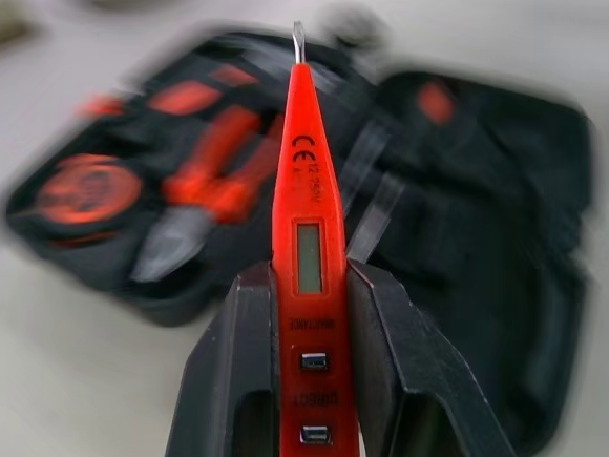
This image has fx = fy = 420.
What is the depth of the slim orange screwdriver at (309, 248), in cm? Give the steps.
Physical size ≈ 1.6 cm
Edges: (273, 250), (345, 247)
Size in the image = √((345 − 273)² + (250 − 247)²) = 72 px
Distance from the camera = focal length × physical size / size in the image = 420 × 1.6 / 72 = 9.3 cm
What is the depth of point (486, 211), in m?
0.23
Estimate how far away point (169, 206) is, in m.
0.22
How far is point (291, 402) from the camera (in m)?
0.08
